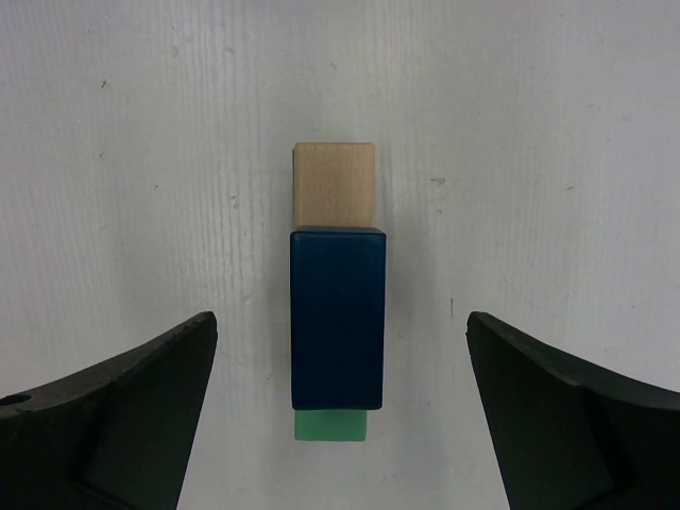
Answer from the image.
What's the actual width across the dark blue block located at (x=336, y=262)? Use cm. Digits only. 2.9
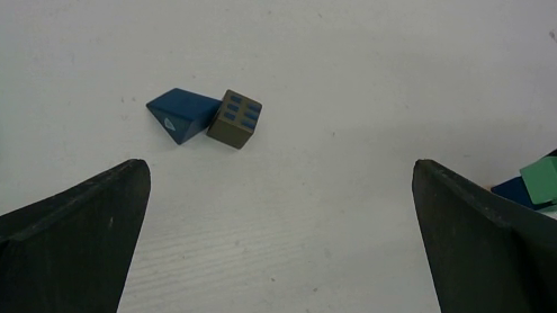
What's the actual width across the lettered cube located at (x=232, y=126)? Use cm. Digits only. 2.9
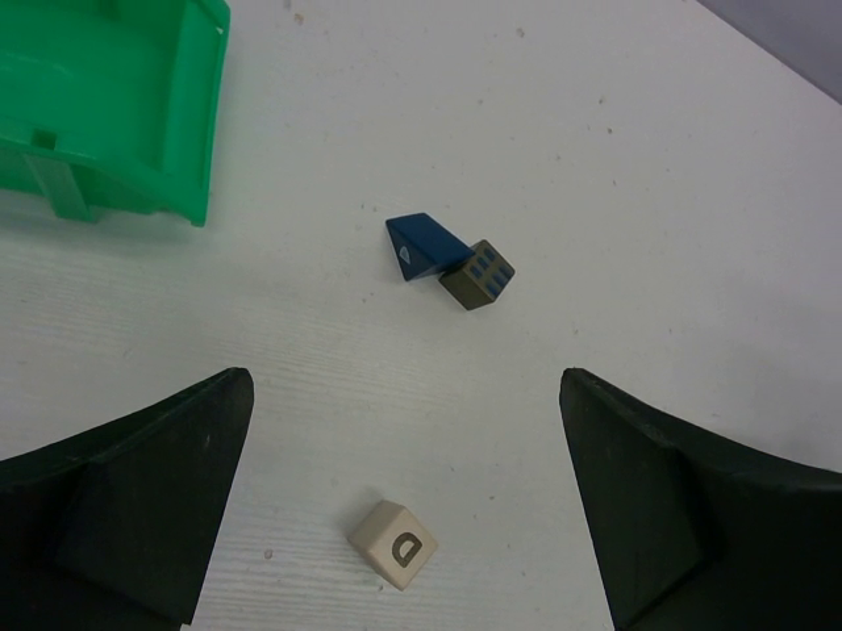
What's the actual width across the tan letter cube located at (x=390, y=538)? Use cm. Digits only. 3.8
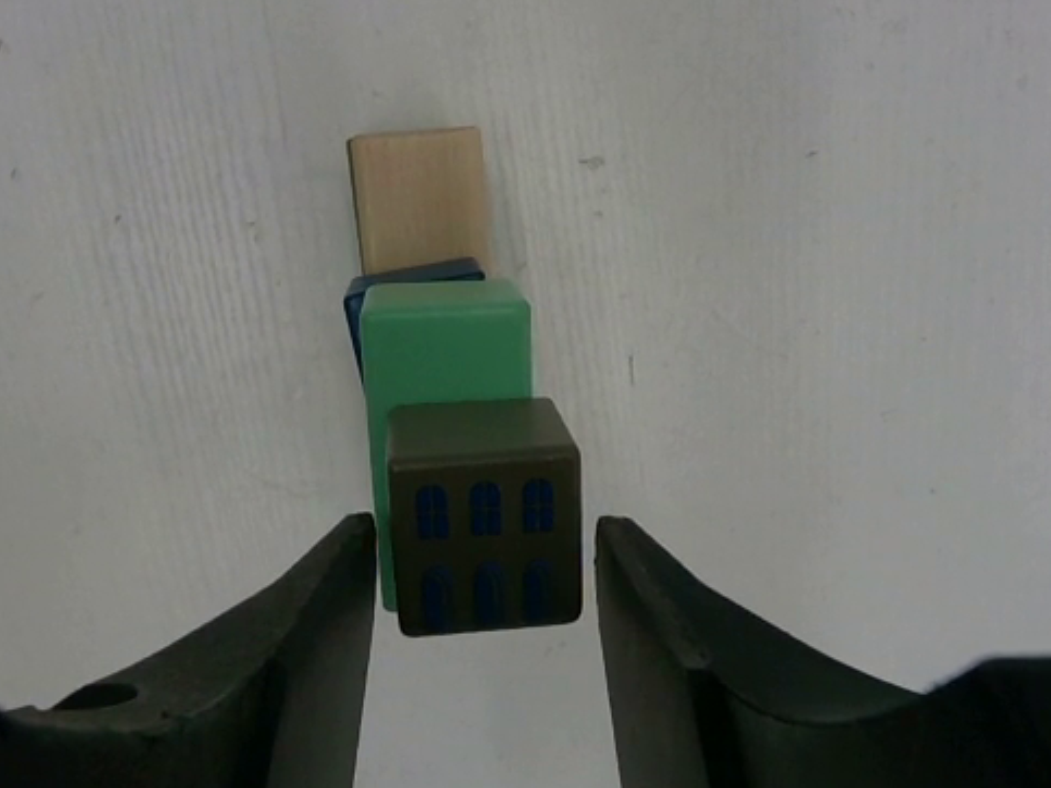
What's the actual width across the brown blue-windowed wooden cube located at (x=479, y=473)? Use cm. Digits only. 2.8
